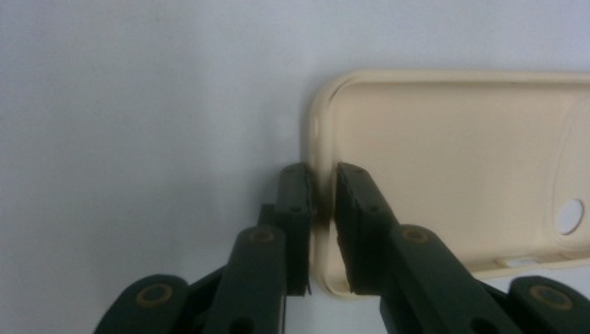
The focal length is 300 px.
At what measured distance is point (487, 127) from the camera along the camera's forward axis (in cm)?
10.7

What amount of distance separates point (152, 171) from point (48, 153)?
30mm

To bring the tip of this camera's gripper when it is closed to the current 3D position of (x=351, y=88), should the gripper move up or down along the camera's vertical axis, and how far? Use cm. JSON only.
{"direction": "up", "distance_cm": 3.1}

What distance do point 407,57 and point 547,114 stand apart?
0.066 meters

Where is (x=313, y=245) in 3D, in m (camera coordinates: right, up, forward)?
(0.006, -0.026, 0.100)

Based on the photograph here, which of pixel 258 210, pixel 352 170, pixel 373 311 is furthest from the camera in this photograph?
pixel 373 311

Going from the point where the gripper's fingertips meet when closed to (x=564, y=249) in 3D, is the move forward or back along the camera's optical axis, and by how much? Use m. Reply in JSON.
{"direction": "forward", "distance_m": 0.029}

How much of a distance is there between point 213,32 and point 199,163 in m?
0.042

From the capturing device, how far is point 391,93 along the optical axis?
95mm

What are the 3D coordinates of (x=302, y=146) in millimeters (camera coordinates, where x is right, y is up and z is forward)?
(3, 7, 103)

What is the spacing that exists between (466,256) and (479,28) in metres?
0.090

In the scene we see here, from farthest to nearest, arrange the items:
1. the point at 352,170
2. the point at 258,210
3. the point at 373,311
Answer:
the point at 373,311 → the point at 258,210 → the point at 352,170

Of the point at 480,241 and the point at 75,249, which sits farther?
the point at 480,241

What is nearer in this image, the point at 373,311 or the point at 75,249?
the point at 75,249

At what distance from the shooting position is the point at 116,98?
0.092m

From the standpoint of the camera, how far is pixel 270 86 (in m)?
0.101

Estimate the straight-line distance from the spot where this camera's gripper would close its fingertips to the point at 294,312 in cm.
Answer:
5.5

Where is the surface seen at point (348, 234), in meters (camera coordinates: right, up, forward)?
(0.014, -0.017, 0.078)

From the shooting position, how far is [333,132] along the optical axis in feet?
0.304

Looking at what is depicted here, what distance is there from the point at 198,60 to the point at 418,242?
81 millimetres

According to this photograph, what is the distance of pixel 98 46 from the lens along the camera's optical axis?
88 mm

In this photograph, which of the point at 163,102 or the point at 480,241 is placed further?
the point at 480,241

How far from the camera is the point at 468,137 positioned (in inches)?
4.18

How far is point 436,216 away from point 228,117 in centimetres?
8.2

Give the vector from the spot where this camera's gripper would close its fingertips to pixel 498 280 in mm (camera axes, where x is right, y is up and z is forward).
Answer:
(83, -45, 23)

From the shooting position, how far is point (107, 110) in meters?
0.092

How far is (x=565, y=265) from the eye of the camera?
0.447ft
